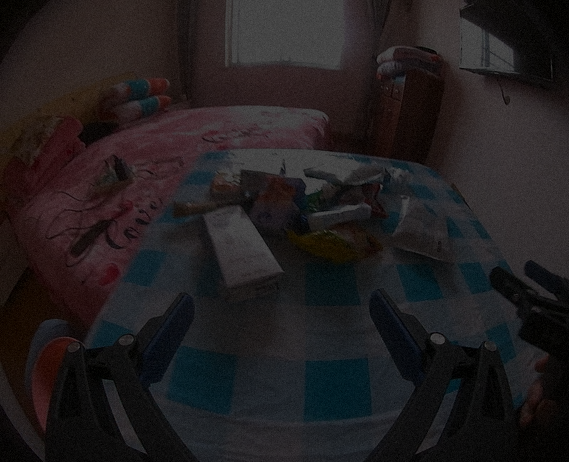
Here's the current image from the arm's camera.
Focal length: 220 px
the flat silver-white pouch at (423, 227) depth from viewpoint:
26.2 cm
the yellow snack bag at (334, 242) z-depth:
22.8 cm
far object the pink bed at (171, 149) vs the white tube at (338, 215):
The pink bed
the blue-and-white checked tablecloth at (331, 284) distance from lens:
22.1 cm
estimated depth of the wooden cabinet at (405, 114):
116.3 cm
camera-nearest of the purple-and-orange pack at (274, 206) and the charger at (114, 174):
The purple-and-orange pack
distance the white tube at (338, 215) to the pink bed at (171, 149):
82.8 cm
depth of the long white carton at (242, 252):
21.0 cm
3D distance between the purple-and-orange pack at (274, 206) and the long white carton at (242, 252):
7.4 cm
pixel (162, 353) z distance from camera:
6.9 cm
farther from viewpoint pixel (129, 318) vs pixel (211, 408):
Pixel (129, 318)
